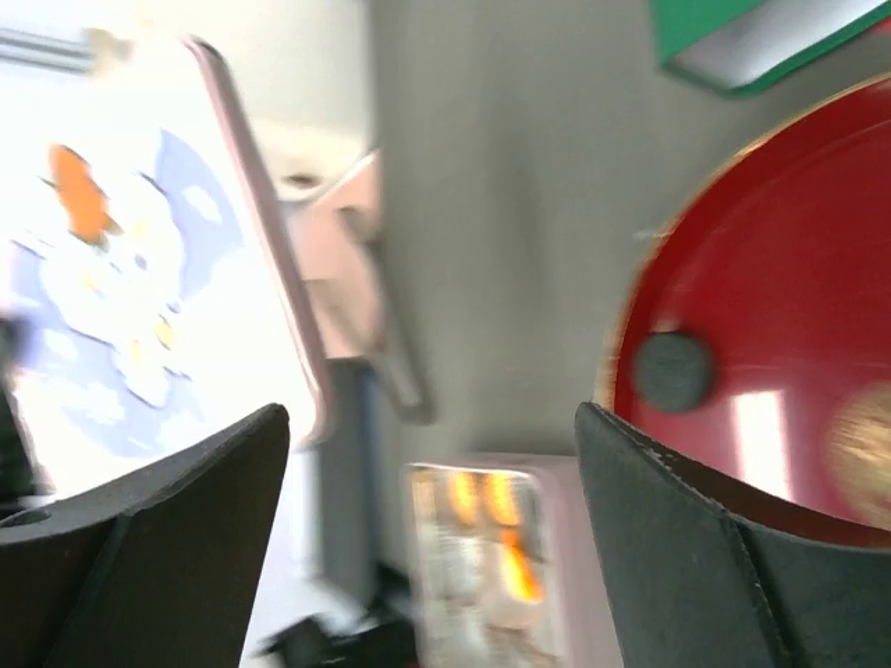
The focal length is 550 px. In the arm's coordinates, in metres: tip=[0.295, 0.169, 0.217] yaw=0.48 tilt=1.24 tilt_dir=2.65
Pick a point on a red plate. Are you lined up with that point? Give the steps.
Red plate: at (771, 267)
Spot straight below the gripper: (790, 389)
Gap right in the picture ≈ -0.006 m
Gap up in the picture ≈ 0.057 m
Picture right, in the arm's axes = (cos(yaw), sin(yaw)) = (cos(0.48), sin(0.48)) = (0.887, 0.462)
Picture up, in the arm's axes = (-sin(yaw), cos(yaw)) = (-0.462, 0.887)
Move = gap right × picture right + gap up × picture up = -0.006 × (0.887, 0.462) + 0.057 × (-0.462, 0.887) = (-0.032, 0.048) m
Goal = tip + move = (0.295, 0.169) + (-0.032, 0.048) = (0.263, 0.217) m
Length of the move = √((-0.032)² + 0.048²) = 0.058 m
Lined up (within 0.02 m)? 0.058 ≥ 0.02, so no
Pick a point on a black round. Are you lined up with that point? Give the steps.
Black round: at (673, 372)
Spot straight below the gripper: (790, 389)
Gap right in the picture ≈ -0.053 m
Gap up in the picture ≈ 0.006 m
Picture right, in the arm's axes = (cos(yaw), sin(yaw)) = (cos(0.48), sin(0.48)) = (0.887, 0.462)
Picture up, in the arm's axes = (-sin(yaw), cos(yaw)) = (-0.462, 0.887)
Move = gap right × picture right + gap up × picture up = -0.053 × (0.887, 0.462) + 0.006 × (-0.462, 0.887) = (-0.050, -0.019) m
Goal = tip + move = (0.295, 0.169) + (-0.050, -0.019) = (0.245, 0.150) m
Length of the move = √((-0.050)² + (-0.019)²) = 0.053 m
Lined up (within 0.02 m)? 0.053 ≥ 0.02, so no
